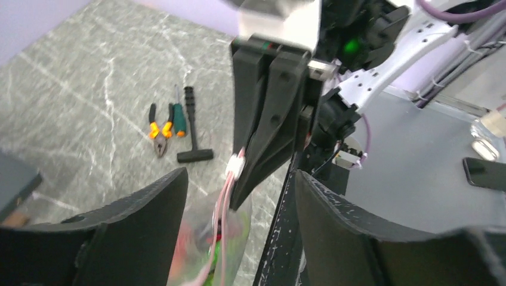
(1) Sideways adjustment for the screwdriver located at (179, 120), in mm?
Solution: The left/right displacement of the screwdriver located at (179, 120) relative to the tool tip is 154mm left.
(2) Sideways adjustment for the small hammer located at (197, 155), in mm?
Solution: The left/right displacement of the small hammer located at (197, 155) relative to the tool tip is 107mm left.
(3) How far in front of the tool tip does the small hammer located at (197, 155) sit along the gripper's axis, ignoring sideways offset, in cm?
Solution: In the gripper's forward direction, the gap from the tips to the small hammer located at (197, 155) measures 23.4cm.
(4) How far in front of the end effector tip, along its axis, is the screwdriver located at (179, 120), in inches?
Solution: The approach depth from the fingertips to the screwdriver located at (179, 120) is about 12.3in.
